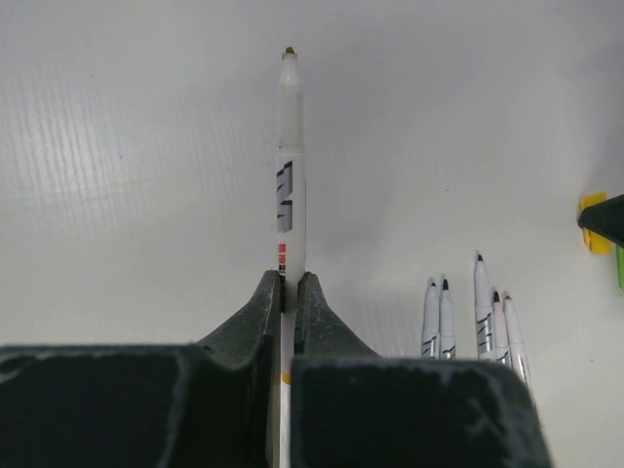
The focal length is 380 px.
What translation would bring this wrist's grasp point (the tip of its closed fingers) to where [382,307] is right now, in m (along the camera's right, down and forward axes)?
(0.043, 0.025, 0.089)

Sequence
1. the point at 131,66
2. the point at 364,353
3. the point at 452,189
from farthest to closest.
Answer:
the point at 452,189
the point at 131,66
the point at 364,353

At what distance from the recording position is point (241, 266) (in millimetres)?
224

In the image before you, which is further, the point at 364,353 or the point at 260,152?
the point at 260,152

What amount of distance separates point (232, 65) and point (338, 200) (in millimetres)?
100

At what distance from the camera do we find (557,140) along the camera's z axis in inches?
10.00

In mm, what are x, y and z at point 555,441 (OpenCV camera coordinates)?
(167, 140, 259)

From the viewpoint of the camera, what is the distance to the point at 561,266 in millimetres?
257

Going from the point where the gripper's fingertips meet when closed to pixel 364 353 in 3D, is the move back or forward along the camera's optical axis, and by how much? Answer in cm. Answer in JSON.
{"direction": "back", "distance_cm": 7.4}

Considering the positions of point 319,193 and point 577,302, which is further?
point 577,302

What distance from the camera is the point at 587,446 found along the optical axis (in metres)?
0.263

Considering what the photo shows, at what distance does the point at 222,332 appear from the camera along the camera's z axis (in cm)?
8.8

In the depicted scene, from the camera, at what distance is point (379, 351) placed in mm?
238

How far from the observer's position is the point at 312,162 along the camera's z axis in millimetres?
229

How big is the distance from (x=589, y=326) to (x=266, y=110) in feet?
0.854

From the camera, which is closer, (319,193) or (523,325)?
(319,193)

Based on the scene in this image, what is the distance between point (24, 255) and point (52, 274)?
0.017 metres

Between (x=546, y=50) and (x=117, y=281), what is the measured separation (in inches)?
12.07

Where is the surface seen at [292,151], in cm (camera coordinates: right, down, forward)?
(-0.6, -2.6, 11.8)

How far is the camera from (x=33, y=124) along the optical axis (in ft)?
0.676

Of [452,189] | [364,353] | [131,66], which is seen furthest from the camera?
[452,189]

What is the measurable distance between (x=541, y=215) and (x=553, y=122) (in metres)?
0.063

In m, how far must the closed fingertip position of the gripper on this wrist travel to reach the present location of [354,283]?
0.090

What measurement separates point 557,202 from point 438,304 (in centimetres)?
10.9

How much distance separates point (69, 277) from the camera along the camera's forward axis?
210 mm

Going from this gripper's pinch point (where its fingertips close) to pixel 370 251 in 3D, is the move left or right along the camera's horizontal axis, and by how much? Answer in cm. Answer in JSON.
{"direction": "right", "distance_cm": 3.5}

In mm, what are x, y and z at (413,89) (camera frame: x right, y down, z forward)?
(64, -92, 238)
